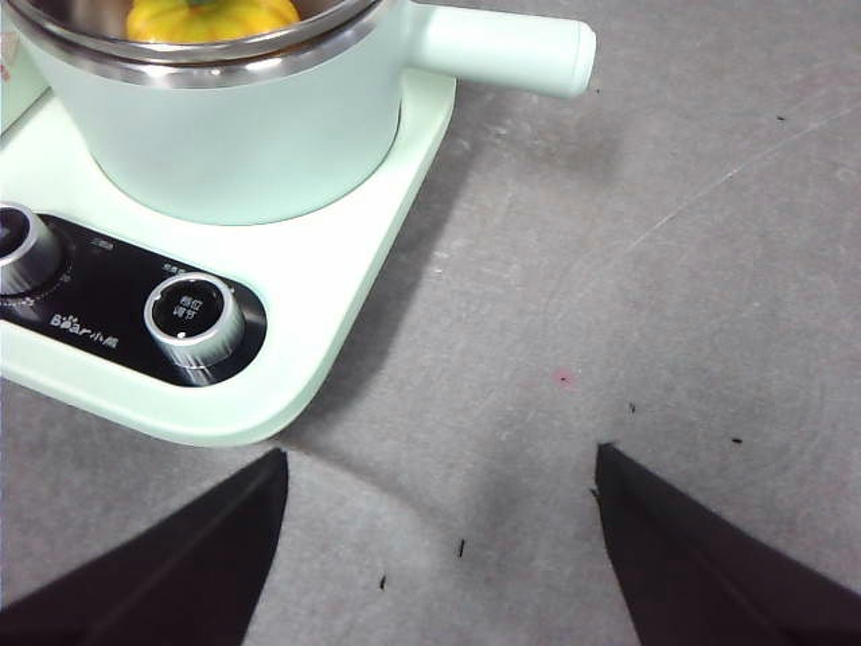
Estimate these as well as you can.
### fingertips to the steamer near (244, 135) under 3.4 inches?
nope

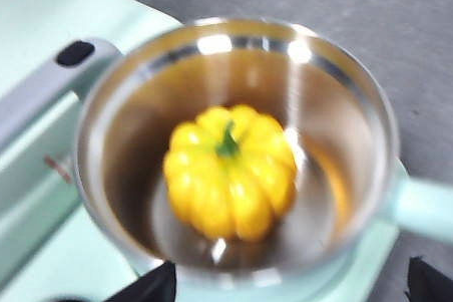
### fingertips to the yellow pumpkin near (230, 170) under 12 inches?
yep

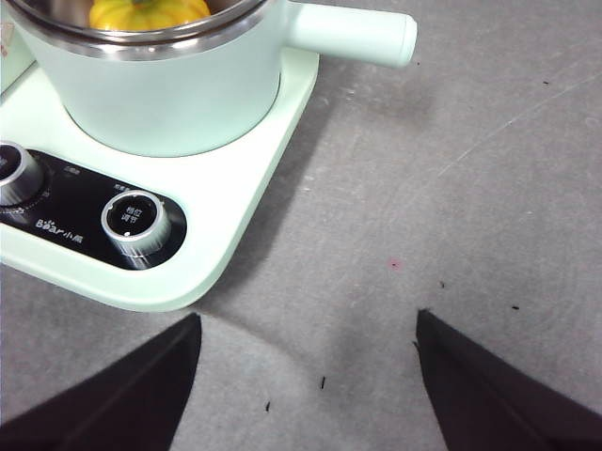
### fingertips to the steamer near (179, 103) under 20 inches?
yep

